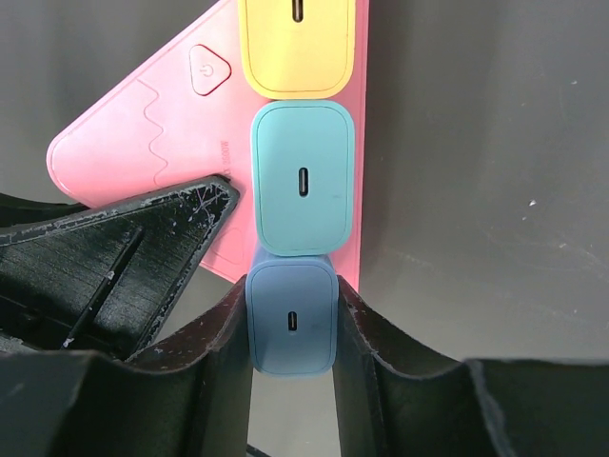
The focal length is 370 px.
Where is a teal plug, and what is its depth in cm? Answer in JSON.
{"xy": [303, 190], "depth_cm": 10.8}
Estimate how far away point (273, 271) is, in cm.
11.0
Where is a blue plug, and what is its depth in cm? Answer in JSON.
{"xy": [291, 322], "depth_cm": 9.5}
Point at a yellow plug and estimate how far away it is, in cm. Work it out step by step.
Pixel: (295, 46)
Endpoints: (241, 49), (354, 49)
Apparent span = 354 − 241 = 113 px
Actual span ≈ 2.9 cm
Depth = focal length × actual span / apparent span = 370 × 2.9 / 113 = 9.5 cm
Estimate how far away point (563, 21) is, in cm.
12.6
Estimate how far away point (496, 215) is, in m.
0.15
